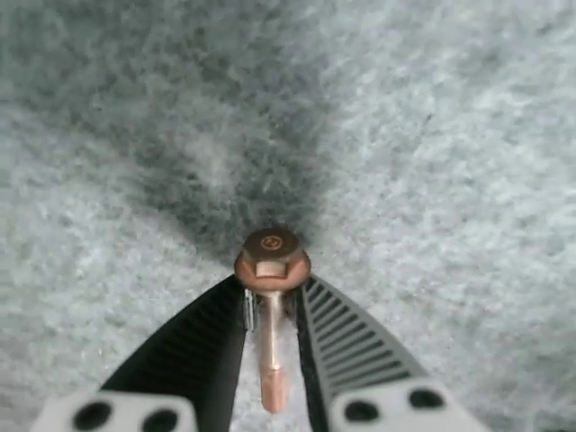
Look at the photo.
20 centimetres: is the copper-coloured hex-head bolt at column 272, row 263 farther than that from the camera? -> No.
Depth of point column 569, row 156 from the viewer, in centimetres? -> Around 10.2 centimetres.
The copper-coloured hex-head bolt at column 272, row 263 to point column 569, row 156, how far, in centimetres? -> Around 7.9 centimetres.
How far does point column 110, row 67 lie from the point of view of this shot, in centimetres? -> Around 9.4 centimetres.
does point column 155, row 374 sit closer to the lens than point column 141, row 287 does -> Yes.
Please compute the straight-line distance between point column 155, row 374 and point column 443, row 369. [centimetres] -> Around 10.3 centimetres.
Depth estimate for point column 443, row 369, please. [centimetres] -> Around 14.3 centimetres.
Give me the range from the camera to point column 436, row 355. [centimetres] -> Around 14.0 centimetres.
